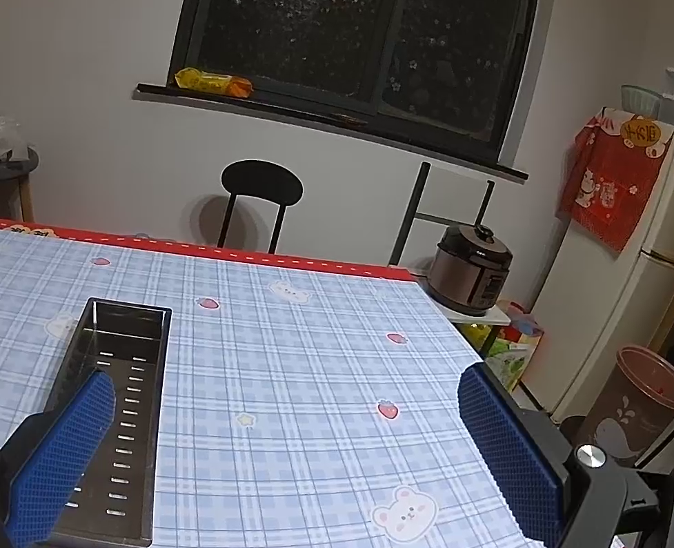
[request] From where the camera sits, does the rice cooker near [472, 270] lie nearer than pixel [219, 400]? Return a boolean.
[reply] false
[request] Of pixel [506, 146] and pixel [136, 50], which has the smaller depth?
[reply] pixel [136, 50]
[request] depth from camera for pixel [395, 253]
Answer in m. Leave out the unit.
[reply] 1.69
